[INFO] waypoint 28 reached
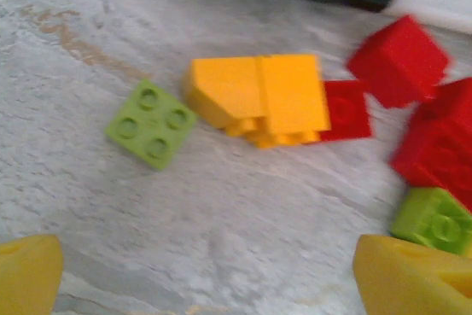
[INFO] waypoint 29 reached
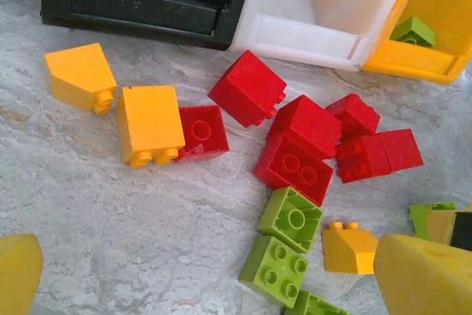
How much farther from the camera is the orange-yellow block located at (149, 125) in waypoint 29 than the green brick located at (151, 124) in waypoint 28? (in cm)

3.9 centimeters

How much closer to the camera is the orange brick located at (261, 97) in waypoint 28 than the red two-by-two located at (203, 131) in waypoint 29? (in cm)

5.9 centimeters

